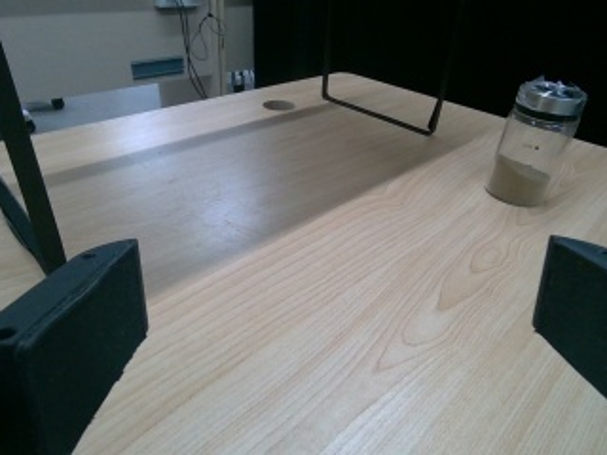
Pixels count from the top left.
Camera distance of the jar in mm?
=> It's about 416 mm away.
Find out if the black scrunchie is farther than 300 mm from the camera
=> There isn't a black scrunchie in this view.
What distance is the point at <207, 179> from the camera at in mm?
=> 460 mm.
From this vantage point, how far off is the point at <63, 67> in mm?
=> Maybe 1428 mm.
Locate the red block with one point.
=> There isn't a red block in this view.
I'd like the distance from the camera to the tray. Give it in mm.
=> I don't see the tray anywhere in the frame.
